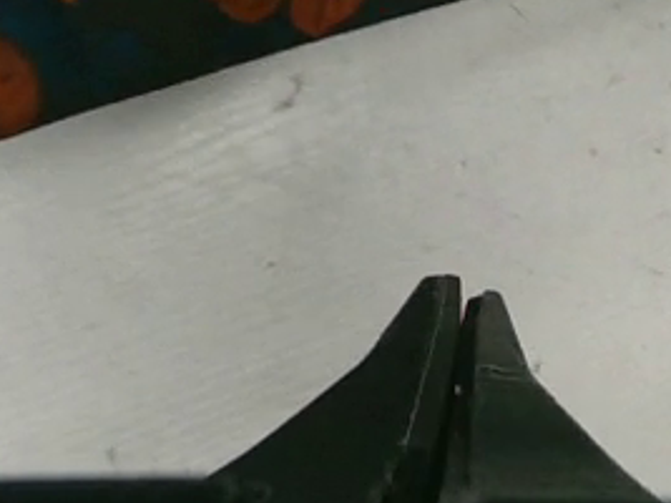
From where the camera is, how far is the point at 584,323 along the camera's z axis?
0.278 metres

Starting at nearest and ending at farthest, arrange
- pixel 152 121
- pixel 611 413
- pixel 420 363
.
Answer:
pixel 420 363 < pixel 152 121 < pixel 611 413

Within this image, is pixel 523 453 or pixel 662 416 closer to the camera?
pixel 523 453

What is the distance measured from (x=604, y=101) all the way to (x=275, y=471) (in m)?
0.193

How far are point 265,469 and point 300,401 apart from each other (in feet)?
0.603

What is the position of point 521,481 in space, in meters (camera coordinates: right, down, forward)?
(0.015, 0.018, 0.078)

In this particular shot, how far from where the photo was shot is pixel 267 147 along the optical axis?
0.769 ft

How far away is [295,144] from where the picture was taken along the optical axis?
236 millimetres

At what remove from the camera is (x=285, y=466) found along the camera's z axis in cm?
8.3

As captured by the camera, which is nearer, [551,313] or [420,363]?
[420,363]

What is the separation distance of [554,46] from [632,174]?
0.045m

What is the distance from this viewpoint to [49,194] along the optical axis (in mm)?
227

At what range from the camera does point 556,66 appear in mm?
243

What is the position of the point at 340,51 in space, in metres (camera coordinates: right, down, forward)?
(0.002, -0.046, 0.229)

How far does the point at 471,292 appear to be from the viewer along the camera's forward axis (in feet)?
0.869

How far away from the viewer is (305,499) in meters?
0.074

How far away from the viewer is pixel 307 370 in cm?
26.2

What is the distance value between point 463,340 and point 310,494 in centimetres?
4.6

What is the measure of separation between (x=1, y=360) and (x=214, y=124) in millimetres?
73

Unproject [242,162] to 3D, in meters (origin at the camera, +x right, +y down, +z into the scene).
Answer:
(-0.021, -0.021, 0.234)

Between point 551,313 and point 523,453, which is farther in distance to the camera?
point 551,313

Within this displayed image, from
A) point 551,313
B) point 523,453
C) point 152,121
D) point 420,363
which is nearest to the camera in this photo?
point 523,453

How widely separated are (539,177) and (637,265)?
1.75 inches
